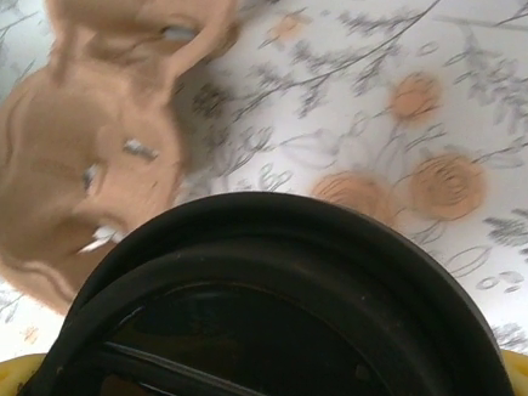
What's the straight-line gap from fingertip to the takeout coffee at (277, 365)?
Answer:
That's about 0.021 m.
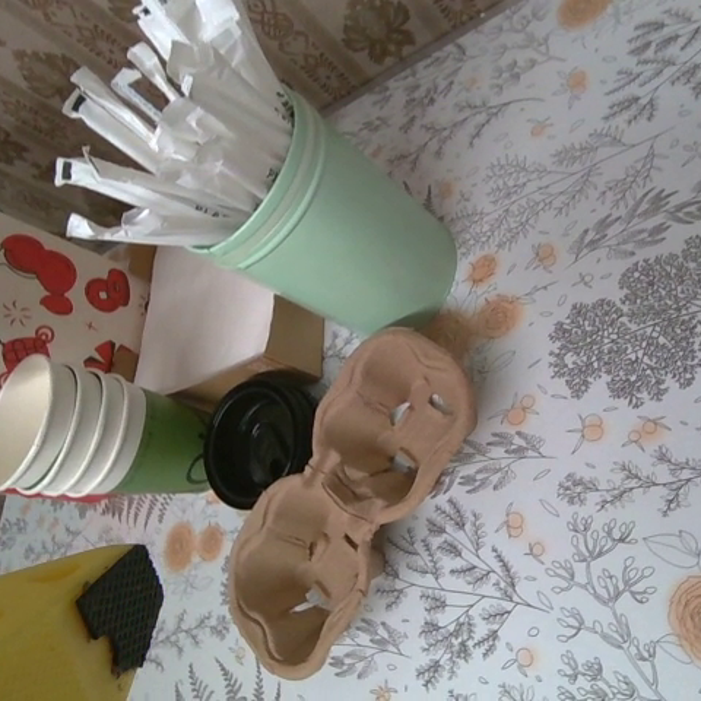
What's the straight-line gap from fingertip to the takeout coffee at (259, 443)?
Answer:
That's about 0.350 m.
